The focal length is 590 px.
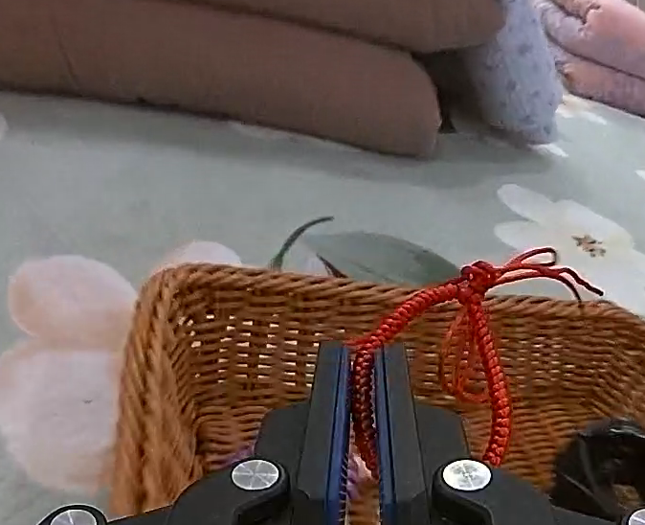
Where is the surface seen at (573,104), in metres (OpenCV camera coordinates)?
(0.484, -0.299, 1.039)

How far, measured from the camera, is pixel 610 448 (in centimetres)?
24.7

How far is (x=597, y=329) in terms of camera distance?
32.3cm

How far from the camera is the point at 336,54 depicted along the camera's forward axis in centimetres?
54.4

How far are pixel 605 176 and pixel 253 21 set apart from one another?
1.660 feet

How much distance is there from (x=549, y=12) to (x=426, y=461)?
1.407 meters

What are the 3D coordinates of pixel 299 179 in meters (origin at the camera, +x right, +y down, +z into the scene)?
(-0.020, -0.070, 0.500)

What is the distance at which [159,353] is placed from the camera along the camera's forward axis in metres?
0.215

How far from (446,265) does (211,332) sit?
0.231m

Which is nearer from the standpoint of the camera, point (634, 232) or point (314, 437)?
point (314, 437)

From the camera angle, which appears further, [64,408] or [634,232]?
[634,232]

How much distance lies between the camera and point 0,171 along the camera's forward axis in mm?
394

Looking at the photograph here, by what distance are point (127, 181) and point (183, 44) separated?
15.5 cm

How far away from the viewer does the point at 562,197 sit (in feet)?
2.035

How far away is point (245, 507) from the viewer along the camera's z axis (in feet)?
0.256

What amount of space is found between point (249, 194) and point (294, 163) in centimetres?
8.1

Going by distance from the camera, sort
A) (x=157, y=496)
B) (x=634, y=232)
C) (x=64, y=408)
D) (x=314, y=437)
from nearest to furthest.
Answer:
(x=314, y=437) → (x=157, y=496) → (x=64, y=408) → (x=634, y=232)

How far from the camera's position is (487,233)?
1.663ft

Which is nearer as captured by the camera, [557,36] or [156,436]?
[156,436]

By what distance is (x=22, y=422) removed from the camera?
241 mm

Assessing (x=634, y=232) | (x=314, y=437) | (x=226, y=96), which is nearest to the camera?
(x=314, y=437)

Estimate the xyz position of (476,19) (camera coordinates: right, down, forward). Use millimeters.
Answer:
(156, -248, 556)
